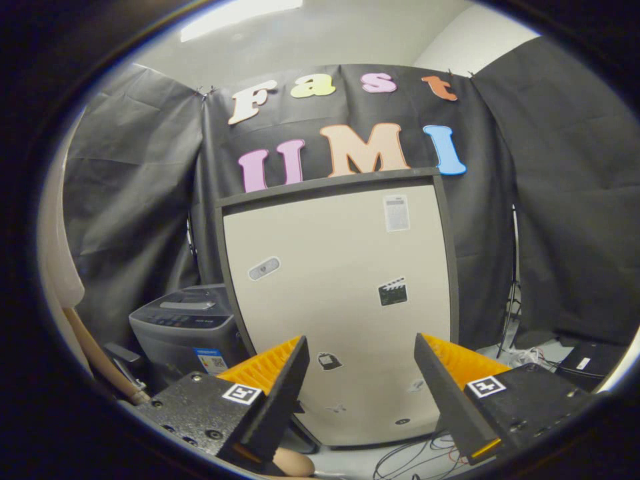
**Question:** Which of these is closer to the viewer: the surface at (240, 148) or the washing machine at (187, 330)?
**Answer:** The washing machine at (187, 330).

**Question:** Which of these is closer to the viewer: the surface at (324, 87) or the surface at (339, 345)?
**Answer:** The surface at (339, 345).

**Question:** Which of these is closer to the viewer: the surface at (325, 300) or the surface at (283, 159)?
**Answer:** The surface at (325, 300).

**Question:** Which of these is closer to the viewer: the surface at (499, 206) or the tall beige panel at (337, 293)?
**Answer:** The tall beige panel at (337, 293).

**Question:** How far from the clapperboard at (393, 292) is the tall beige panel at (337, 293) in meters?
**Answer:** About 0.081 m.

